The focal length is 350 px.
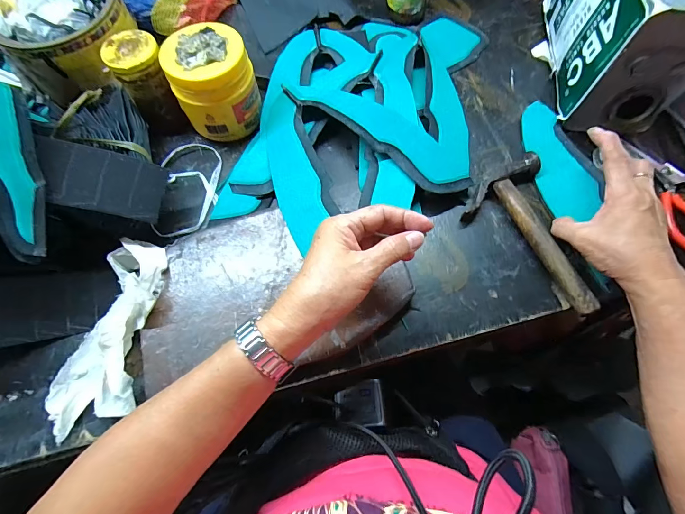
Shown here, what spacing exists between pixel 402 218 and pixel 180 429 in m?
0.22

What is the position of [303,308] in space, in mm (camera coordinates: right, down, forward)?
(-28, 36, 244)

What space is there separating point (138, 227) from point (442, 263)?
335 mm

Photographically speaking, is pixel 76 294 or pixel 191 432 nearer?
pixel 191 432

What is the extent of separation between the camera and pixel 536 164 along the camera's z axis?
0.41 m

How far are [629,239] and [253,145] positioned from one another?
412mm

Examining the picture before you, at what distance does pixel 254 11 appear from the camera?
51.4cm

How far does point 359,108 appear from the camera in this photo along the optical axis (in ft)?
1.40

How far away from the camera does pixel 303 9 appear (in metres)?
0.53

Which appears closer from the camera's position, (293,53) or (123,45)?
(123,45)

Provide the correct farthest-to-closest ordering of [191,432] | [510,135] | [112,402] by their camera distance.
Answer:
[510,135]
[112,402]
[191,432]

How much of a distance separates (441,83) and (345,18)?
18.3cm

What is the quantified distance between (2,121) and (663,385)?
592 mm

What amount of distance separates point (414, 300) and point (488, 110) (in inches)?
11.28

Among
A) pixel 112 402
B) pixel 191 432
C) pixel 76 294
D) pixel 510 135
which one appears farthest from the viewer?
pixel 510 135

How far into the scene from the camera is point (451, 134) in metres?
0.43

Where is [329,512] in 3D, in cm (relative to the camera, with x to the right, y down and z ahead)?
(-0.9, 16.9, 23.0)

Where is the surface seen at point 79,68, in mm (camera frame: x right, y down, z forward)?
(-306, -220, 406)

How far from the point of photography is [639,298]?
309mm

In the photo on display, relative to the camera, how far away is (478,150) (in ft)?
1.46

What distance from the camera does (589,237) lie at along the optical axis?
33.6 cm

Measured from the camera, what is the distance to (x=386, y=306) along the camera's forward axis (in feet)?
1.16

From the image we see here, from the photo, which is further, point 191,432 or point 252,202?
point 252,202
